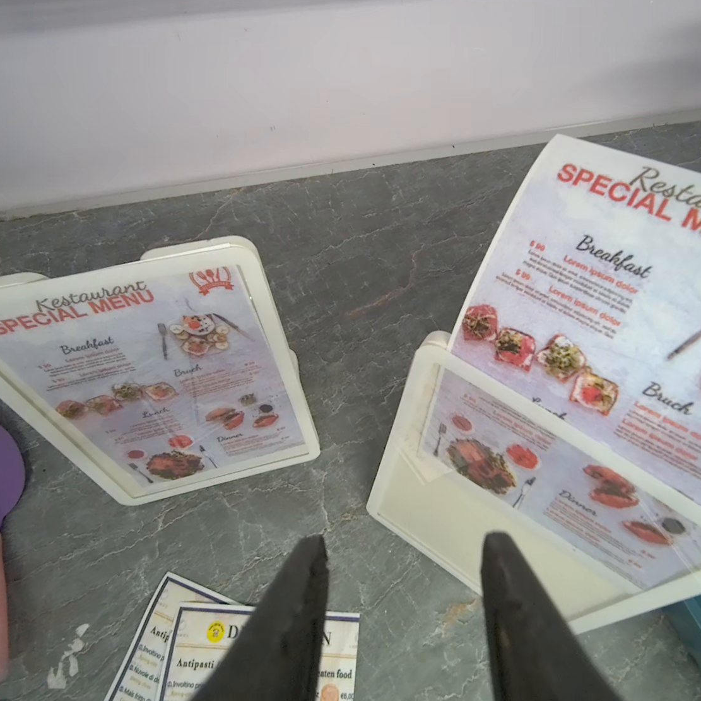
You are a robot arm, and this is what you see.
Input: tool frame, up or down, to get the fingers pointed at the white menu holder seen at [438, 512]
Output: down
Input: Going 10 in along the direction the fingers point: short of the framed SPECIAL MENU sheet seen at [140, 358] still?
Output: no
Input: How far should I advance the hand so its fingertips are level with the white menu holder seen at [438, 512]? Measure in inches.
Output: 5.7 in
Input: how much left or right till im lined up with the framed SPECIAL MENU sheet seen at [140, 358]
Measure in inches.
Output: left: 6.1 in
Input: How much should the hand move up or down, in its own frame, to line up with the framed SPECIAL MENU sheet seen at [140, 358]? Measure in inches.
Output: down: 1.9 in
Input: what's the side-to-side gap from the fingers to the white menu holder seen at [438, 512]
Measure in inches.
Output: right: 1.2 in
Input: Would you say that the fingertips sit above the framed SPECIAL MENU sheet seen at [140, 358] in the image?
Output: no
